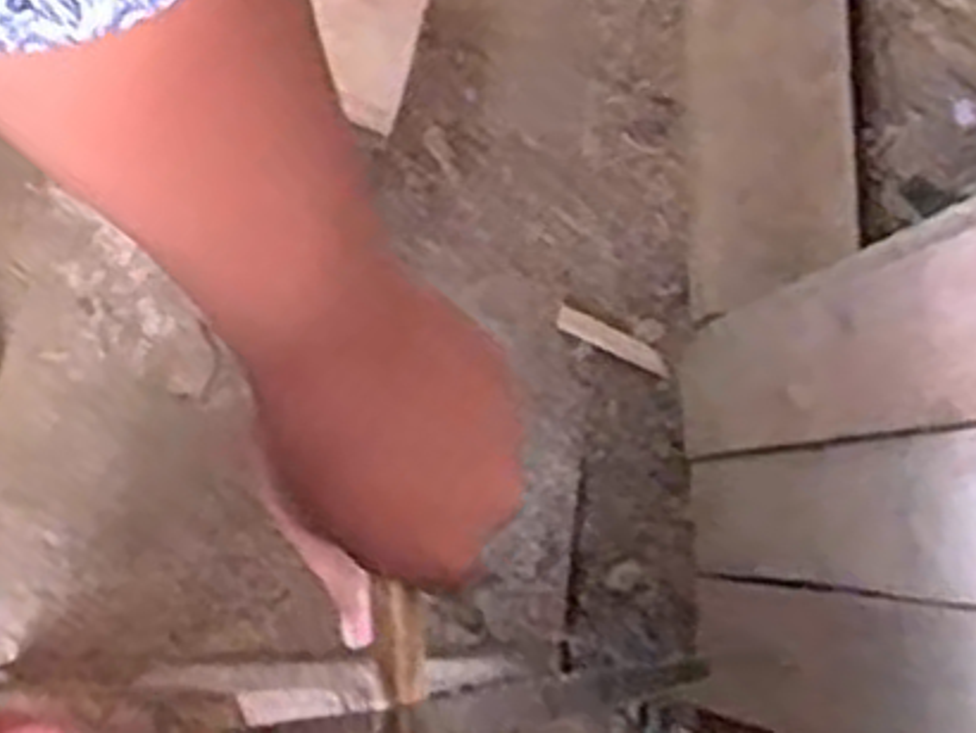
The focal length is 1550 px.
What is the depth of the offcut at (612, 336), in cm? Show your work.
Opposite edges: (556, 314), (669, 371)
True size ≈ 10.6 cm
Apparent size = √((669 - 556)² + (371 - 314)²) = 127 px
Distance = focal length × true size / apparent size = 1550 × 10.6 / 127 = 129.4 cm
